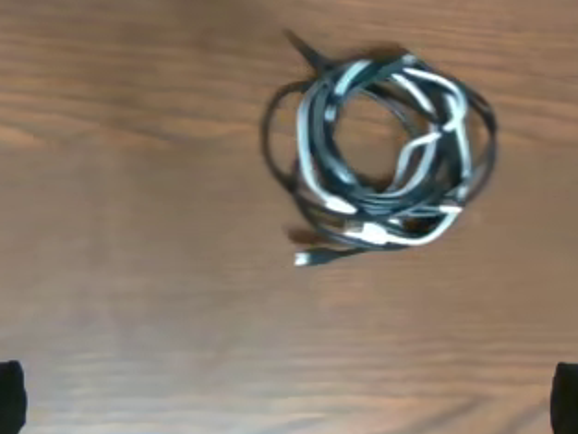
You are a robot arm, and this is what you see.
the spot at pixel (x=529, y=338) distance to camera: 438 millimetres
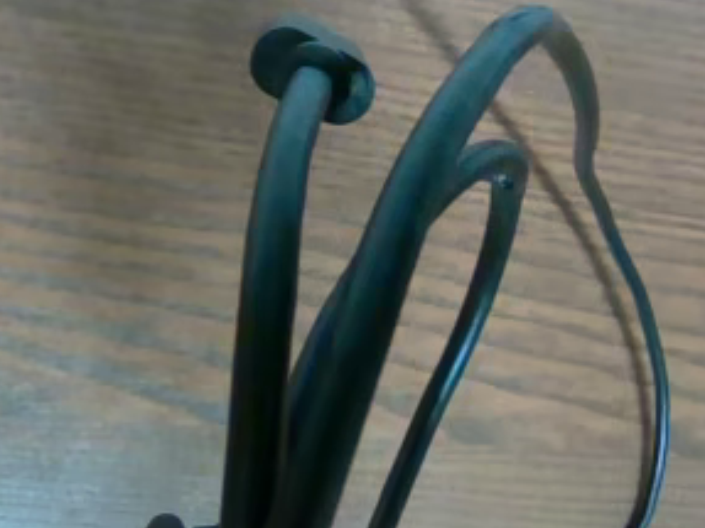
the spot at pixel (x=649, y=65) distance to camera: 345 millimetres
